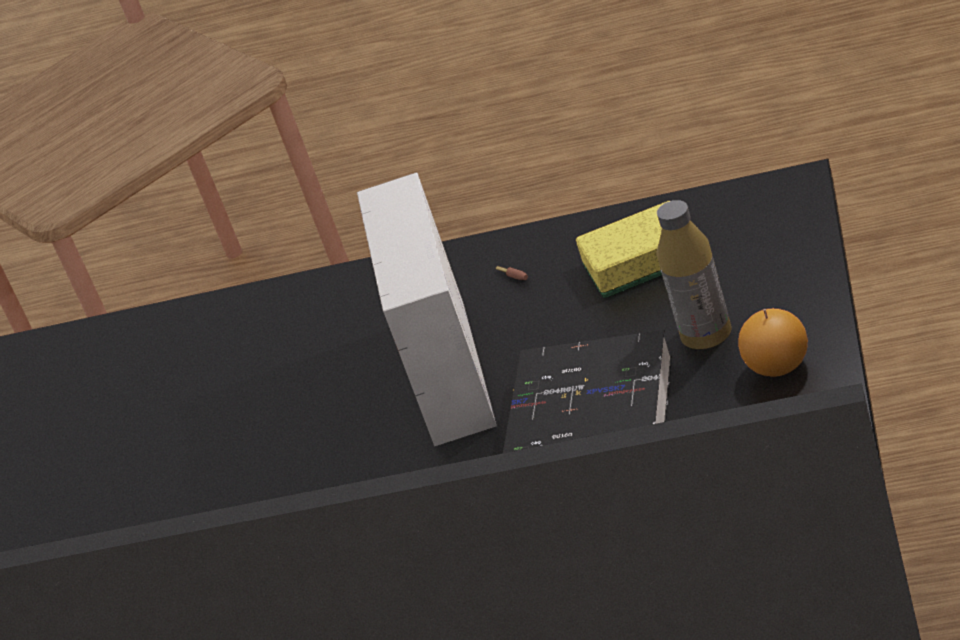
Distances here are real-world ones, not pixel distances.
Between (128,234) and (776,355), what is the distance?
2043mm

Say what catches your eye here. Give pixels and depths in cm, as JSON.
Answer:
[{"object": "box", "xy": [425, 310], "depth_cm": 214.5}]

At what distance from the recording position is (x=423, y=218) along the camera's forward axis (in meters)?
2.24

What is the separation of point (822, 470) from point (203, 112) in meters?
1.77

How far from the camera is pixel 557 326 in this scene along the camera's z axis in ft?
7.66

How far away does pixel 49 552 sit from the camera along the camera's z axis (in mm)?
1748

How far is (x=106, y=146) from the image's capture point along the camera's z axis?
3266 millimetres

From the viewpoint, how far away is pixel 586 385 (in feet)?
7.19

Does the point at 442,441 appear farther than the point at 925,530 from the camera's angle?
No

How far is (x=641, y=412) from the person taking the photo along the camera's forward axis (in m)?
2.14

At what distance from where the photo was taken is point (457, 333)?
216.5 centimetres

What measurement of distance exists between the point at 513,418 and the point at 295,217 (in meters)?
1.74

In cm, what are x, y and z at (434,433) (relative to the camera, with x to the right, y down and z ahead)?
(-4.4, 11.0, 222.6)

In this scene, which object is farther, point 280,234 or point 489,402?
point 280,234

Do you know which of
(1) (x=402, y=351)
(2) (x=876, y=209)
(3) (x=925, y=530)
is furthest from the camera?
(2) (x=876, y=209)

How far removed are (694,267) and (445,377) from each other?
0.849ft

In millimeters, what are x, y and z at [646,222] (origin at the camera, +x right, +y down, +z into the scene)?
(172, -101, 2373)

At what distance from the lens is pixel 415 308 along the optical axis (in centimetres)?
214.2
